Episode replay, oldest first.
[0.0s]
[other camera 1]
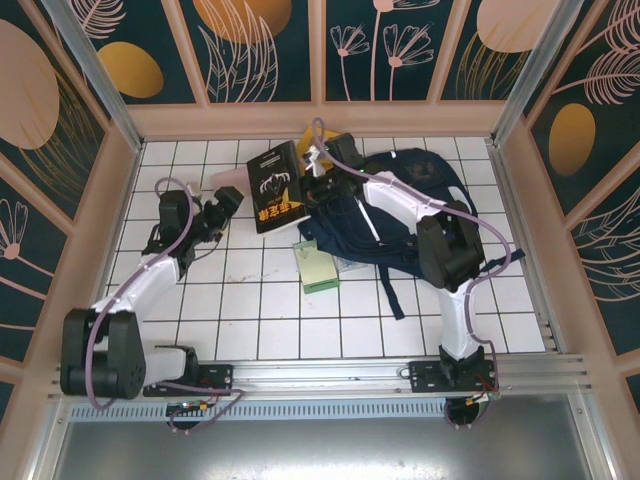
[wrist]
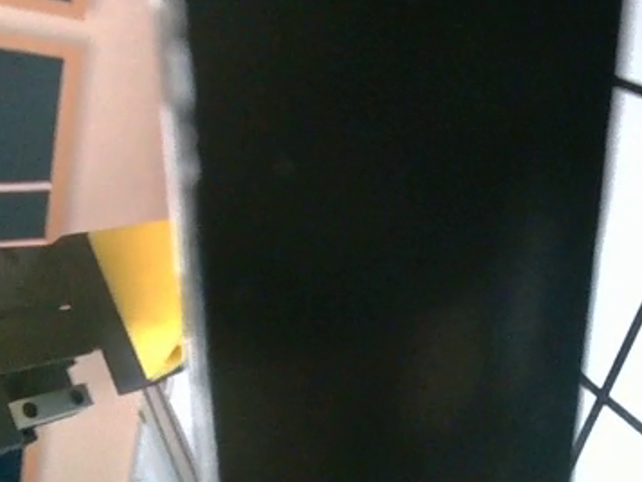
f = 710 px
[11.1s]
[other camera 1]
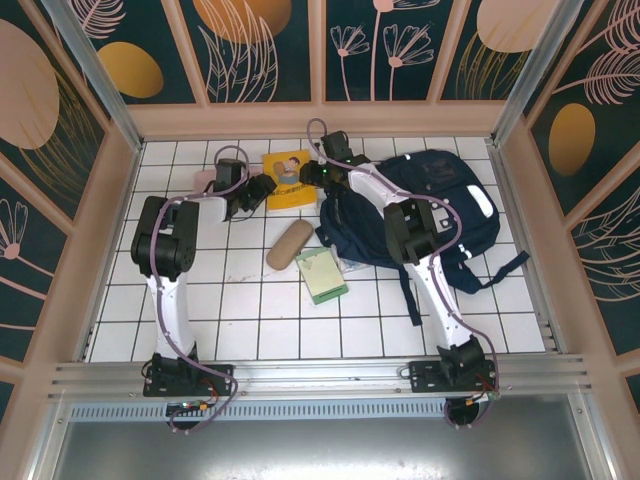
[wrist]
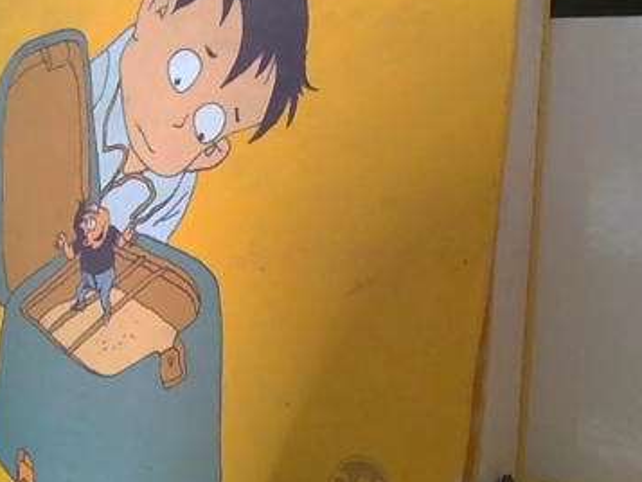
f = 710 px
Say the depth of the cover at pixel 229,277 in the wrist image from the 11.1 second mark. 10.4 cm.
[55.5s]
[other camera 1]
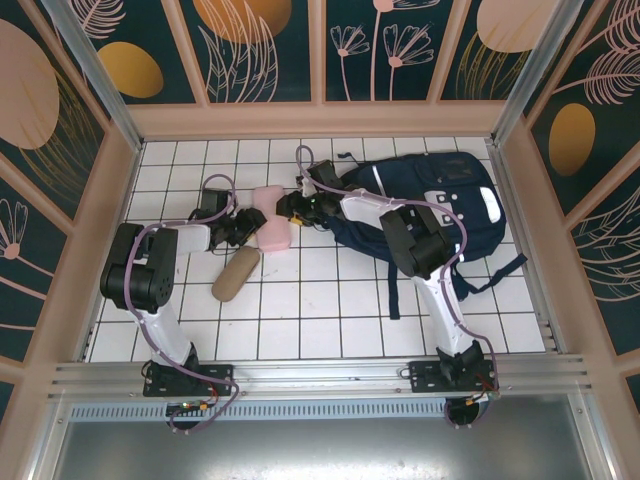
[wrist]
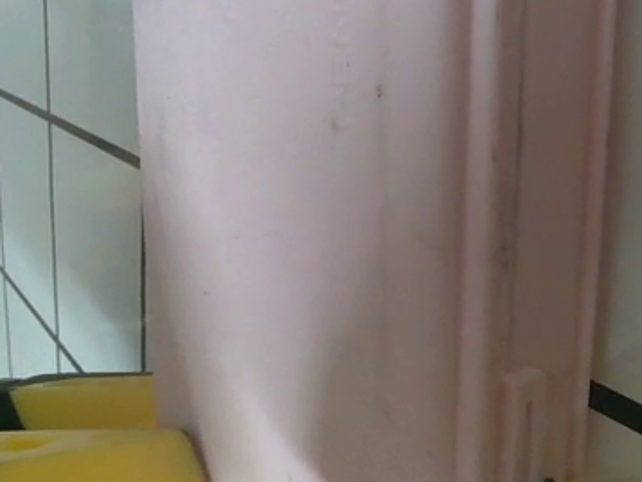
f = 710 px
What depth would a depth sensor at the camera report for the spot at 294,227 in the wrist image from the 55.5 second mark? 10.3 cm.
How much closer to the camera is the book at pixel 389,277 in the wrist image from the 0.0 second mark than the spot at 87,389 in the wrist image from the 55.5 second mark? 13.8 cm.
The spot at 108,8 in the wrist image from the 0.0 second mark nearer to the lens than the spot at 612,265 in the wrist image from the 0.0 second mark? Nope.
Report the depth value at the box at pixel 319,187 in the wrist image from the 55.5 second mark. 9.7 cm.
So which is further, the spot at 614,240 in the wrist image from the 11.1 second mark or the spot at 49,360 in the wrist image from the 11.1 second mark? The spot at 49,360 in the wrist image from the 11.1 second mark.
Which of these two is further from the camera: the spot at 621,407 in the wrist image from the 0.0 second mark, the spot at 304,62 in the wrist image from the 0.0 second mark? The spot at 621,407 in the wrist image from the 0.0 second mark.
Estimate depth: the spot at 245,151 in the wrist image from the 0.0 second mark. 4.0 cm.
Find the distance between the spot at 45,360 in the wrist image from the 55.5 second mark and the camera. 34.6 cm.
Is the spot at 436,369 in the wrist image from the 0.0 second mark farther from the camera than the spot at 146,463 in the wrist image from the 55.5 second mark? Nope.
